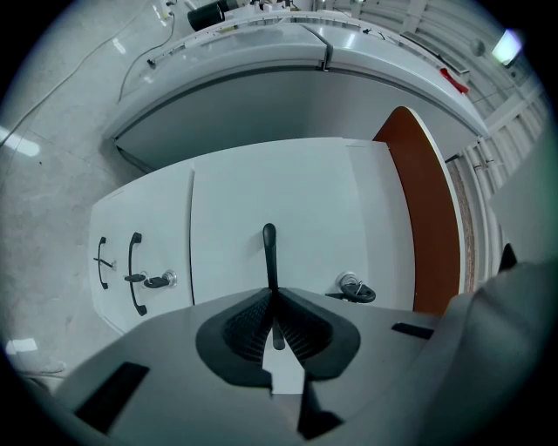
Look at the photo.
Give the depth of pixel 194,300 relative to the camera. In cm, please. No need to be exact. 12 cm
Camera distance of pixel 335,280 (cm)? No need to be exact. 12 cm
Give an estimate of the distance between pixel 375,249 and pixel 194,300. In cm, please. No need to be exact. 21 cm
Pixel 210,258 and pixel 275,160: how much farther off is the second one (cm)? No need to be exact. 2 cm
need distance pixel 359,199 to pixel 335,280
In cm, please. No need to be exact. 9 cm
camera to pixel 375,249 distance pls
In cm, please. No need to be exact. 12 cm
